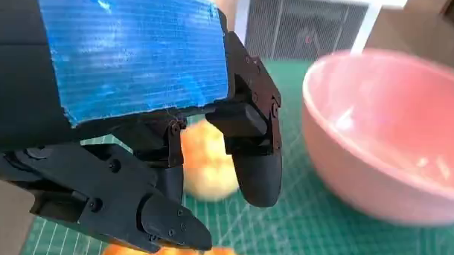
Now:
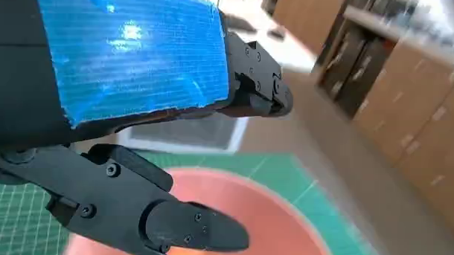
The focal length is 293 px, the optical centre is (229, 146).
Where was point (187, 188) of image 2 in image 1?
[359, 67]
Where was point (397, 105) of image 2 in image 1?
out of view
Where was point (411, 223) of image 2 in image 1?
out of view
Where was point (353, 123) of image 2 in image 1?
out of view
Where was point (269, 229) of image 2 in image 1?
[441, 101]
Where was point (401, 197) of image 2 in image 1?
out of view
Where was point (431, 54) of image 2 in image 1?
out of view
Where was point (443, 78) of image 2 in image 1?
out of view
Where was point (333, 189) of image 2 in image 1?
out of view
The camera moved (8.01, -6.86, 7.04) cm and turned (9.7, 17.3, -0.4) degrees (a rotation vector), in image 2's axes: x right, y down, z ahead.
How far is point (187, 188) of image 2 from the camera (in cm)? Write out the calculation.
Same point in image 1: (359, 67)
Lens distortion: small
Corrected for the turn = (359, 67) rotated by (-9.7, -17.3, 0.4) degrees = (261, 123)
Disparity in x = 261 − 187 = 74 px
Pixels from centre = 261 − 229 = 32 px
Depth = (focal length × move right − pixels from centre × move ahead) / disparity = (293 × 8.01 − 32 × 7.04) / 74 = (2346.93 − 225.28) / 74 = 2121.65 / 74 = 28.7 cm
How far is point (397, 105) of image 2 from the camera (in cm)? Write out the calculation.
Same point in image 1: out of view, so can't triangulate
Depth by eye ≈ 220.5 cm
